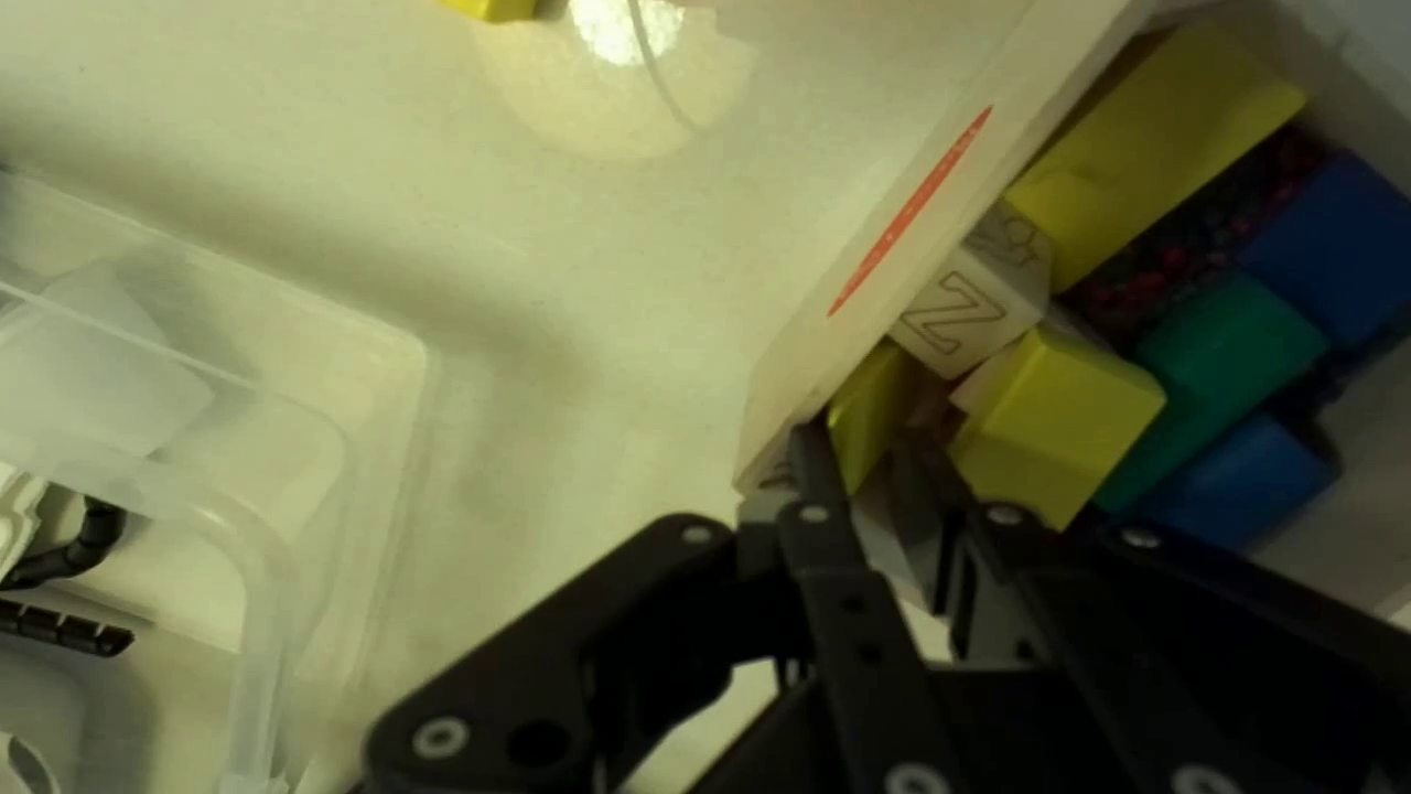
Q1. Looking at the yellow block at 1203,100, how wide is it? No need to be exact.
A1. 3 centimetres

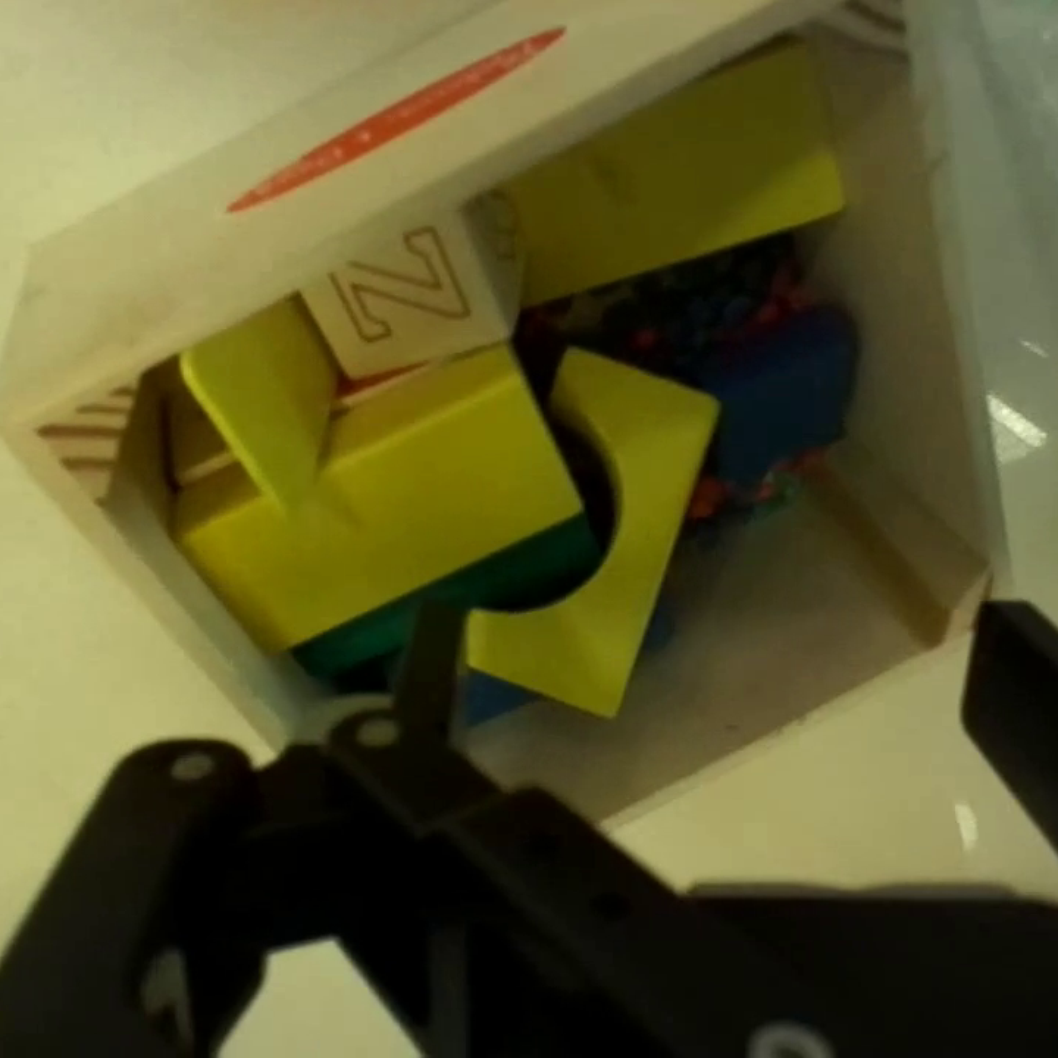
Q2. Looking at the slimmer yellow block at 445,482, how wide is it? No need to be exact.
A2. 3 centimetres

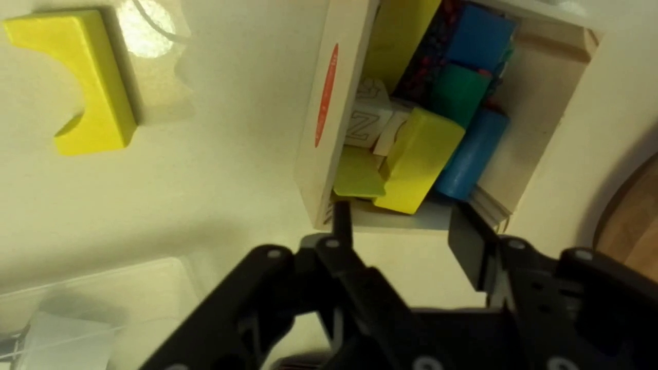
Q3. Looking at the bright yellow block at 430,136, how wide is it? No need to be exact.
A3. 3 centimetres

